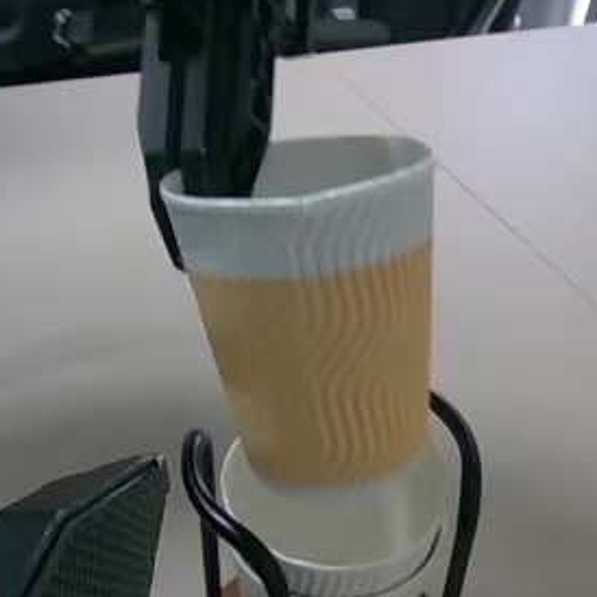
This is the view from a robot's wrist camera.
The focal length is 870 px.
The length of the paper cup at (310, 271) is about 0.09 metres.
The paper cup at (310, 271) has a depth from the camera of 0.19 metres.
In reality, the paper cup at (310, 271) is 0.06 metres wide.
